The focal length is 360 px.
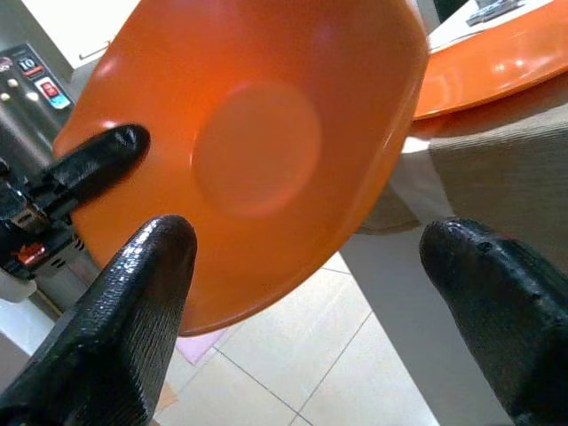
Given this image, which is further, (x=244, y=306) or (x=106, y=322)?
(x=244, y=306)

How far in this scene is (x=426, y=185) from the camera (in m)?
0.304

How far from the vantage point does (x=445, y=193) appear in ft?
0.972

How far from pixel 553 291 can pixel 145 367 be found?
74 mm

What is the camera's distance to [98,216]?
7.97 inches

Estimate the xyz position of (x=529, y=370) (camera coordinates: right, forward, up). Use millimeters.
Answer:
(44, 64, -29)

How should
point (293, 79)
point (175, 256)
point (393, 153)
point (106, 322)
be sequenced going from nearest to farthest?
point (106, 322), point (175, 256), point (393, 153), point (293, 79)

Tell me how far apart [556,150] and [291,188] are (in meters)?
0.169

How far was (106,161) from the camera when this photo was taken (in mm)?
207

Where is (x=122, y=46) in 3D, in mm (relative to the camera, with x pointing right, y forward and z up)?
(-102, 230, 103)

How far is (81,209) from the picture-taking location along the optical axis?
0.205 meters

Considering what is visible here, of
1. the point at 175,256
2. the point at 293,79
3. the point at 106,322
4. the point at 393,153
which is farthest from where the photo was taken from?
the point at 293,79

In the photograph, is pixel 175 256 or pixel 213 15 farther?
pixel 213 15

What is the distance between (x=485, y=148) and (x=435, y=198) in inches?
2.65

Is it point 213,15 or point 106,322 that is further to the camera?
point 213,15

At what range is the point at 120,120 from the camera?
0.745 feet

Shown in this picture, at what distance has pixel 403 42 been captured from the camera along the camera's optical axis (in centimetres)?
12.2

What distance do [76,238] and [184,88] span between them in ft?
0.369

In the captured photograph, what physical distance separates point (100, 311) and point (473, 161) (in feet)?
0.869

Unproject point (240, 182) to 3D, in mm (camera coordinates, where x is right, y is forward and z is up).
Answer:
(-23, 202, 14)

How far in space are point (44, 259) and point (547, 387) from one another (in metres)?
0.235

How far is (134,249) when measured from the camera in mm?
77

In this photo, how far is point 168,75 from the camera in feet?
0.756
